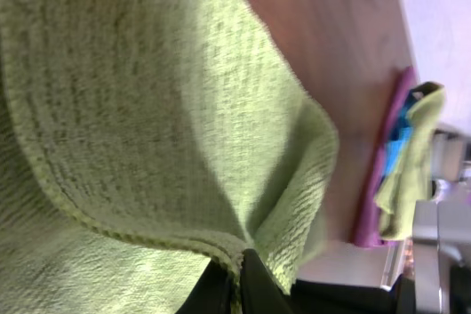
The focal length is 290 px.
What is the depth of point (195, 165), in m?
0.13
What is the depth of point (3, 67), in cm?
7.1
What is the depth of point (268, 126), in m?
0.17
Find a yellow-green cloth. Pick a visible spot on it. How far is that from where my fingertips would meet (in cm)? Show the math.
Where the fingertips would meet: pixel (230, 263), depth: about 9.5 cm
Yellow-green cloth: pixel (405, 187), depth: about 45.5 cm
Forward = object depth - fingertip depth = 45.5 - 9.5 = 36.0 cm
Right of the fingertips: about 27.5 cm
Down from the fingertips: about 0.8 cm
Distance = sqrt(forward^2 + right^2 + down^2) = sqrt(36.0^2 + 27.5^2 + 0.8^2) = 45.3 cm
